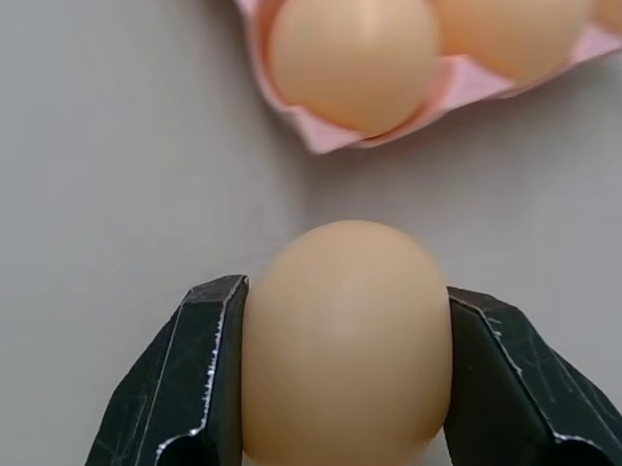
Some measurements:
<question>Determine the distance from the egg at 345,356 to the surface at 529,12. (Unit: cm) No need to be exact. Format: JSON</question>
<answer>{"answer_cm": 10}</answer>
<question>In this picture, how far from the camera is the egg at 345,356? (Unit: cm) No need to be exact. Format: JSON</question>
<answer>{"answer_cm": 8}</answer>
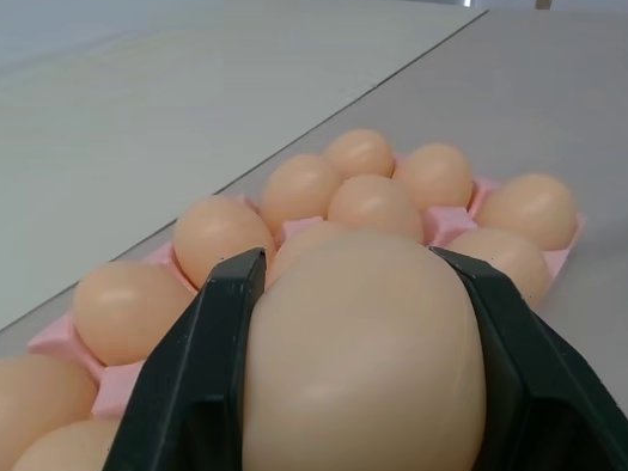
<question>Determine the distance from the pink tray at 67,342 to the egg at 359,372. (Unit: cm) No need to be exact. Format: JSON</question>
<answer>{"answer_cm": 13}</answer>
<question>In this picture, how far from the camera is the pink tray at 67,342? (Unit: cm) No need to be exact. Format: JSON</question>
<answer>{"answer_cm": 16}</answer>
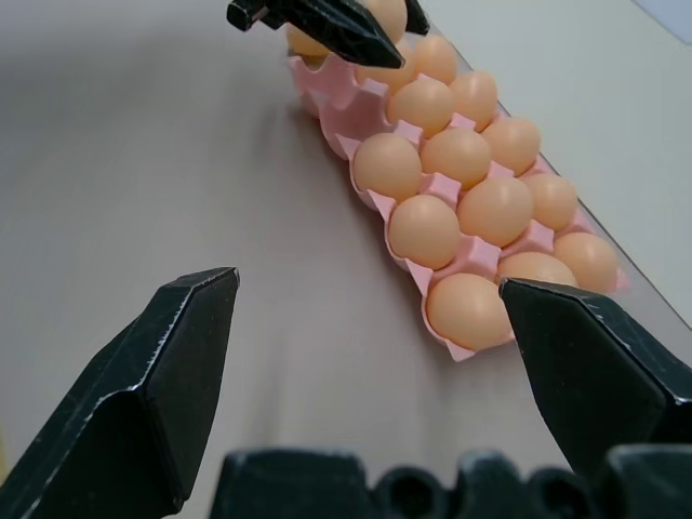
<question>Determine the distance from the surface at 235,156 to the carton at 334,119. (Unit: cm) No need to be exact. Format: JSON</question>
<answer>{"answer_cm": 7}</answer>
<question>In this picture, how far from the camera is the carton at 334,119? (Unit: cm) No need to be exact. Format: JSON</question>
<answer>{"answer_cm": 28}</answer>
